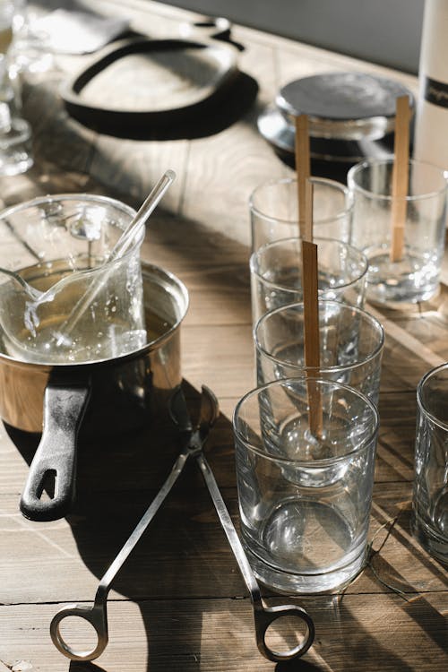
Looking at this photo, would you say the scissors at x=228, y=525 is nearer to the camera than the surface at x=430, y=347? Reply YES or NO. YES
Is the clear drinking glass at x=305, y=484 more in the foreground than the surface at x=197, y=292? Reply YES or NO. YES
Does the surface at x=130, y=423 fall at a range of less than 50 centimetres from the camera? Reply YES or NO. NO
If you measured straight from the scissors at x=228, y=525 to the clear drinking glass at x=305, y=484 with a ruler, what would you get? approximately 44 millimetres
